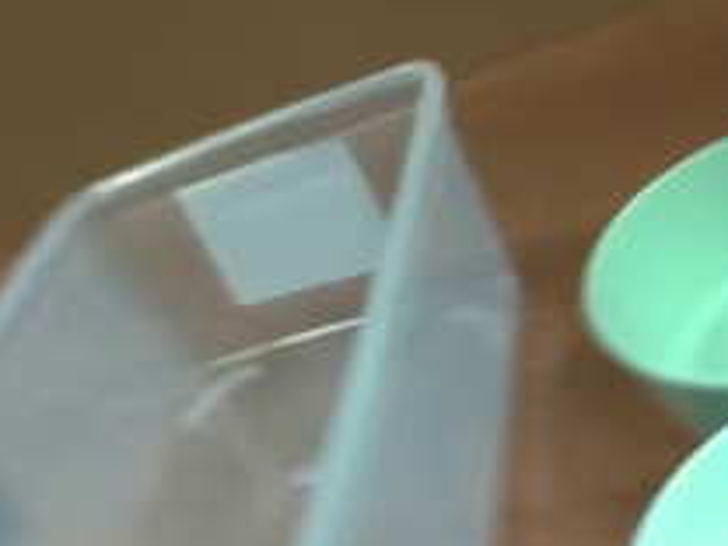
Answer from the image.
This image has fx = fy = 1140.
What depth would a depth sensor at the camera report for point (491,57) in cm? Reply in plain English.
Answer:
Point (491,57) has a depth from the camera of 62.0 cm.
What depth would a depth sensor at the camera report for point (103,358) in cm? Reply in plain English.
Answer:
Point (103,358) has a depth from the camera of 45.9 cm.
What depth would a depth sensor at the camera report for point (264,145) in cm? Reply in plain English.
Answer:
Point (264,145) has a depth from the camera of 44.1 cm.
What depth would a depth sensor at the camera report for point (698,460) in cm? Reply in plain English.
Answer:
Point (698,460) has a depth from the camera of 27.3 cm.
What depth would a depth sensor at the camera report for point (103,274) in cm? Reply in plain English.
Answer:
Point (103,274) has a depth from the camera of 47.0 cm.
